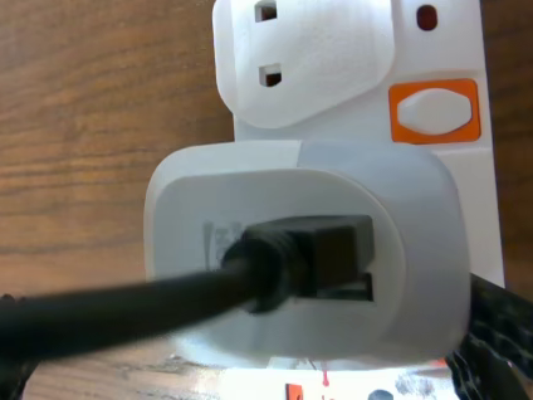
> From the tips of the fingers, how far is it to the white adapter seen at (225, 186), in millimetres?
About 33 millimetres
